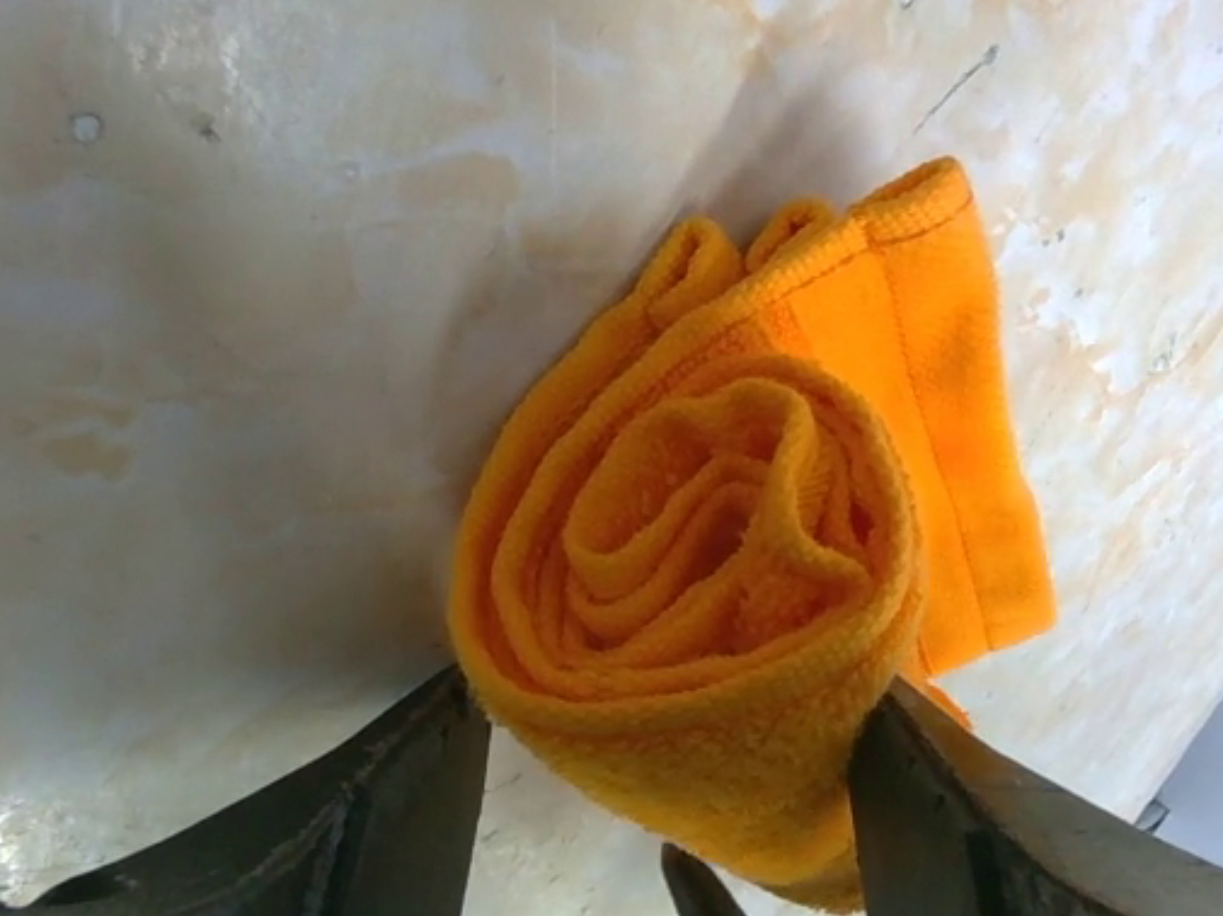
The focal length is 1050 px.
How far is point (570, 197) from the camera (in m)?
0.117
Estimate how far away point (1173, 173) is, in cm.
21.5
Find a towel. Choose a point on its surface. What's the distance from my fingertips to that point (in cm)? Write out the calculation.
Where the fingertips would meet: at (656, 689), depth ≈ 14.9 cm
Towel: at (749, 546), depth ≈ 11.8 cm
Forward = object depth − fingertip depth = 11.8 − 14.9 = -3.1 cm
Right of the fingertips ≈ 1.0 cm
Down from the fingertips ≈ -2.0 cm
Distance = √(forward² + right² + down²) = √((-3.1)² + 1.0² + (-2.0)²) = 3.8 cm
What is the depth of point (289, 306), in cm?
10.2
